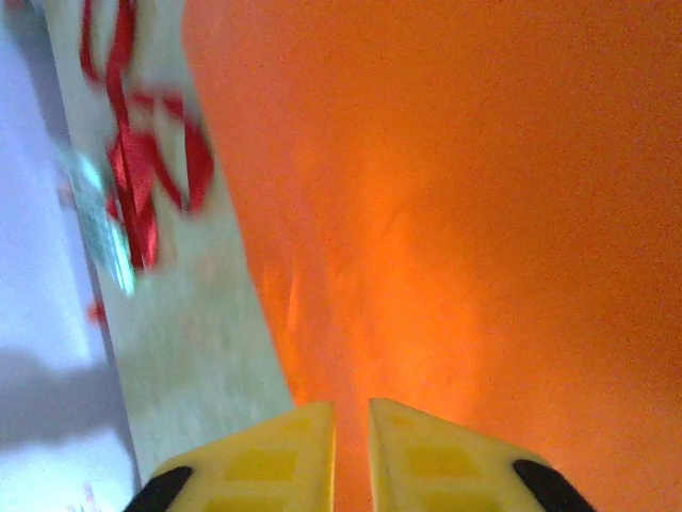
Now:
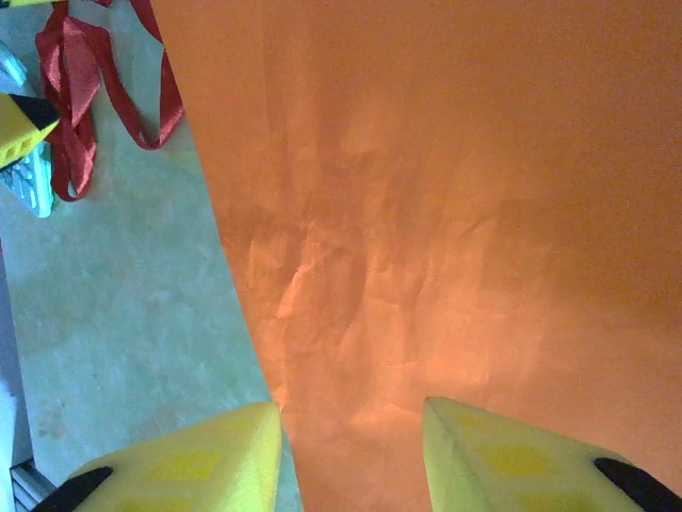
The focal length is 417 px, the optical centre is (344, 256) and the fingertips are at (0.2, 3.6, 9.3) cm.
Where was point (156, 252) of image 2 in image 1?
[207, 307]
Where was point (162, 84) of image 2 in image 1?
[189, 158]
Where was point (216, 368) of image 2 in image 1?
[263, 407]
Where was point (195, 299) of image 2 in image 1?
[240, 345]
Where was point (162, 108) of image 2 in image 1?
[190, 178]
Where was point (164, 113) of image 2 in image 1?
[195, 182]
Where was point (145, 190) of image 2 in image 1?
[193, 253]
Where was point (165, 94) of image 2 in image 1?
[192, 168]
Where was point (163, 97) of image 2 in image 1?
[191, 168]
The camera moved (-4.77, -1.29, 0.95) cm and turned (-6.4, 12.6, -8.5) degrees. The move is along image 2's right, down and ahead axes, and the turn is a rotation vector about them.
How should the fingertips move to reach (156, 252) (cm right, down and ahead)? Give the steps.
In image 1: (207, 307)
Lens distortion: small
With the camera's turn undone = (207, 307) rotated by (6.4, -12.6, 8.5) degrees = (93, 233)
Parallax in x = 93 - 156 = -63 px
Pixels from centre = 93 - 344 = -251 px
Depth = (focal length · move right - pixels from centre · move ahead) / parallax = (417 · (-4.77) - (-251) · 0.95) / (-63) = (-1989.09 - (-238.45)) / (-63) = -1750.64 / (-63) = 27.8 cm
Right of the camera = (x - centre x) · depth / focal length = (156 - 344) · 27.8 / 417 = -12.5 cm
Down from the camera = (y - centre y) · depth / focal length = (252 - 256) · 27.8 / 417 = -0.3 cm
Offset = (right, down, depth) - fingertips = (-12.5, -0.3, 27.8) - (0.2, 3.6, 9.3) = (-12.7, -3.9, 18.5) cm
Would closing now pinch that exact spot? no
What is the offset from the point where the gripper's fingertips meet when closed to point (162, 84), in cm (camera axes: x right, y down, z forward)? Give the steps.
In image 1: (189, 158)
Lens distortion: small
With the camera's turn undone = (189, 158) rotated by (6.4, -12.6, 8.5) degrees = (88, 59)
Parallax in x = 88 - 162 = -74 px
Pixels from centre = 88 - 344 = -256 px
Depth = (focal length · move right - pixels from centre · move ahead) / parallax = (417 · (-4.77) - (-256) · 0.95) / (-74) = (-1989.09 - (-243.2)) / (-74) = -1745.89 / (-74) = 23.6 cm
Right of the camera ≈ -10.4 cm
Down from the camera ≈ -9.9 cm
Offset = (right, down, depth) - fingertips = (-10.4, -9.9, 23.6) - (0.2, 3.6, 9.3) = (-10.6, -13.5, 14.3) cm
Would closing now pinch that exact spot? no
